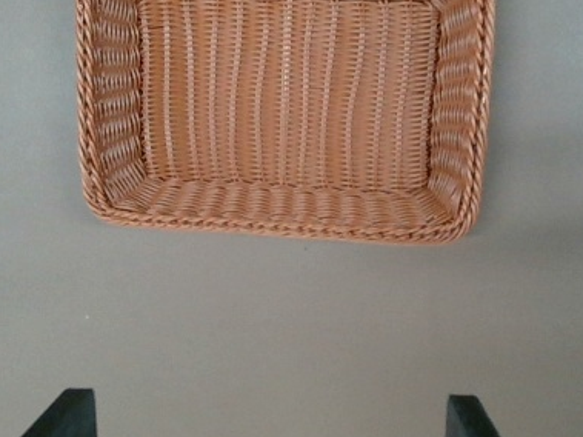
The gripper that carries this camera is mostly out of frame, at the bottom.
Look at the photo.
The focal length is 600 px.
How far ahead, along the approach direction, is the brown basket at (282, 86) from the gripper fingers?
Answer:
15.8 inches
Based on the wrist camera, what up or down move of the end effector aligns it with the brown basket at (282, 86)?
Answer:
5.3 inches up
